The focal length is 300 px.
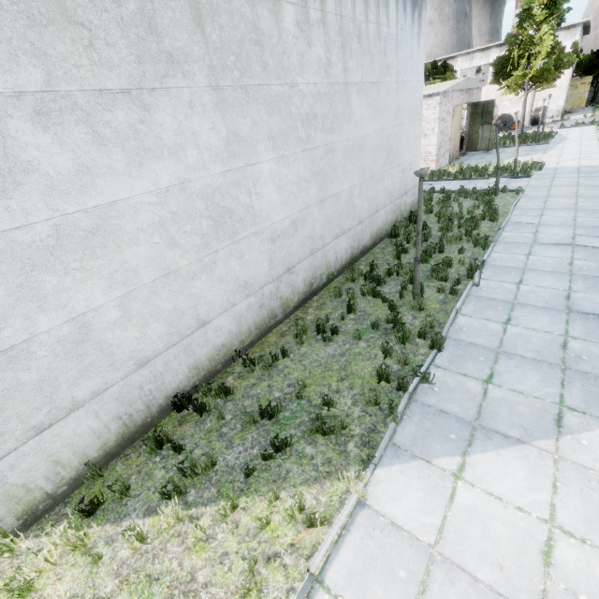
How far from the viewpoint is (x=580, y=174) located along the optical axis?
15.8 m

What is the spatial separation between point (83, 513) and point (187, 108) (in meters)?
6.46

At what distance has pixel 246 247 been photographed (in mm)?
6605

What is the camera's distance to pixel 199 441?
17.3 ft

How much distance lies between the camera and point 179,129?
496 centimetres

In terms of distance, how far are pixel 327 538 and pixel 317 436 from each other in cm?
150

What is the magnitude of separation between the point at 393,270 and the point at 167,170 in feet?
22.5

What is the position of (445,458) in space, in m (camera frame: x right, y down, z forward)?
(2.13, 2.31, 4.36)

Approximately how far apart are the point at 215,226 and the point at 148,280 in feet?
5.40

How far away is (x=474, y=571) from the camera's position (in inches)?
129

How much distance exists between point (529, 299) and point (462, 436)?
4.58 meters

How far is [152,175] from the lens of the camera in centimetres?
478

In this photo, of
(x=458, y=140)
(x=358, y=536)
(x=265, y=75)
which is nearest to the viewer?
(x=358, y=536)

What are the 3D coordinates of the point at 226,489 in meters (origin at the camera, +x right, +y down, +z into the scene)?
(-1.10, 2.84, 4.46)

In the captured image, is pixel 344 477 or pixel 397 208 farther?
pixel 397 208

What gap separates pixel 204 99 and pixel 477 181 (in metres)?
18.2

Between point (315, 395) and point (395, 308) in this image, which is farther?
point (395, 308)

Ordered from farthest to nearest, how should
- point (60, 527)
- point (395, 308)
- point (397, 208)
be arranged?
point (397, 208) > point (395, 308) > point (60, 527)

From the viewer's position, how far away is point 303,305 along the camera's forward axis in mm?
8711

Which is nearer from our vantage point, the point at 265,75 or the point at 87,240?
the point at 87,240

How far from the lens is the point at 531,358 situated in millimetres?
5695

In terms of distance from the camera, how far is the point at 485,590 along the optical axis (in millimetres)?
3141

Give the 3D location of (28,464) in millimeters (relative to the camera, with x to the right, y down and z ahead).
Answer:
(-3856, 2351, 4262)
